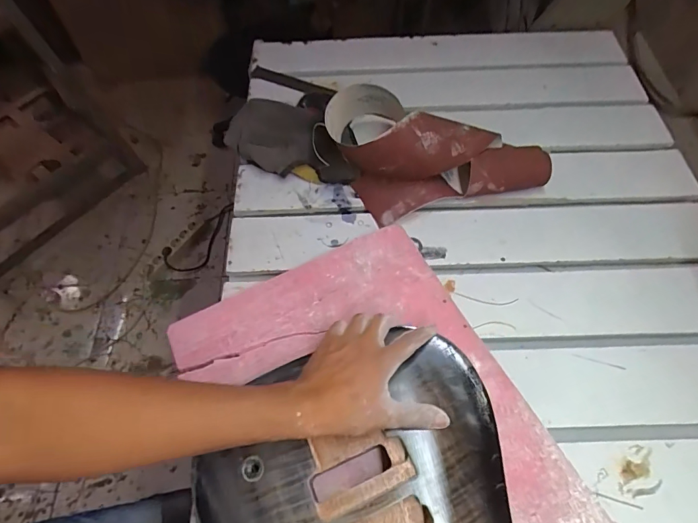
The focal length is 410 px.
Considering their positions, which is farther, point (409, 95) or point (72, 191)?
point (72, 191)

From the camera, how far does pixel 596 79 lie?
711 mm

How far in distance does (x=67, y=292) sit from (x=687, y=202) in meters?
1.725

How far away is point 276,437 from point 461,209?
0.402m

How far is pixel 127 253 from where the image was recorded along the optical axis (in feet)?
4.977

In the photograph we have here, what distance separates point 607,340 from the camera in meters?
0.495

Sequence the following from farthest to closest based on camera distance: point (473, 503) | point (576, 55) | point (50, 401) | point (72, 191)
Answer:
point (72, 191)
point (576, 55)
point (473, 503)
point (50, 401)

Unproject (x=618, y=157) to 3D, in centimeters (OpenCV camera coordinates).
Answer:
(43.0, -16.5, 64.5)

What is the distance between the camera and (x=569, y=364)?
0.481 meters

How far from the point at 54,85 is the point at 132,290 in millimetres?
1062

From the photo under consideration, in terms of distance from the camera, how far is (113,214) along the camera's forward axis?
5.130 ft

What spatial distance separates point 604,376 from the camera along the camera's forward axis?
0.474m

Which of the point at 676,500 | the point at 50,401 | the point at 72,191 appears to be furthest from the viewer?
the point at 72,191

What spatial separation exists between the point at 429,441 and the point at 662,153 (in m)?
0.583

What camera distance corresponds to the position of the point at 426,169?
562 millimetres

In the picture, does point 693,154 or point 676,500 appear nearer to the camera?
point 676,500

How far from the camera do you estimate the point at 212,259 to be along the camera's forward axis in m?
1.472

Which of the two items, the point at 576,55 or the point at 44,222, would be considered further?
the point at 44,222

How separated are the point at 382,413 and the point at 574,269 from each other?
34.2 cm

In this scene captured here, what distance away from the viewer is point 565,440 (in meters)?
0.444

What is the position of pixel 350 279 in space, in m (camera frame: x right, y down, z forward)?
(0.001, 0.024, 0.524)

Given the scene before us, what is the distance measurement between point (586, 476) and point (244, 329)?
0.410 metres

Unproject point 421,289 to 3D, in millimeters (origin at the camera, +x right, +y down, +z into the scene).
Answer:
(92, 36, 518)
